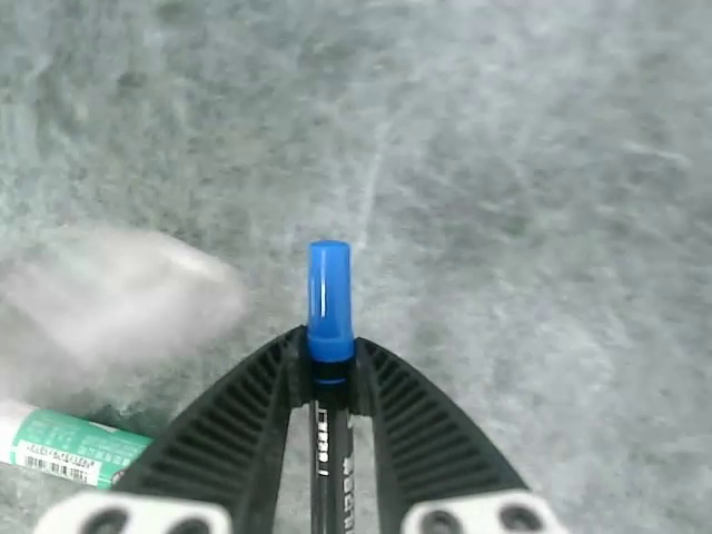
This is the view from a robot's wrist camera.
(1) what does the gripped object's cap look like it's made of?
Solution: shiny plastic
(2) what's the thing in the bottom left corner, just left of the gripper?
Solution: it's a white and green tube with a barcode on its label.
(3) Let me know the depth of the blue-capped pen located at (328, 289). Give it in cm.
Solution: About 12.1 cm from the camera.
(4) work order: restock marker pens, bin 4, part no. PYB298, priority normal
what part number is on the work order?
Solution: PYB298
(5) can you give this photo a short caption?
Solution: gripper holding a marker
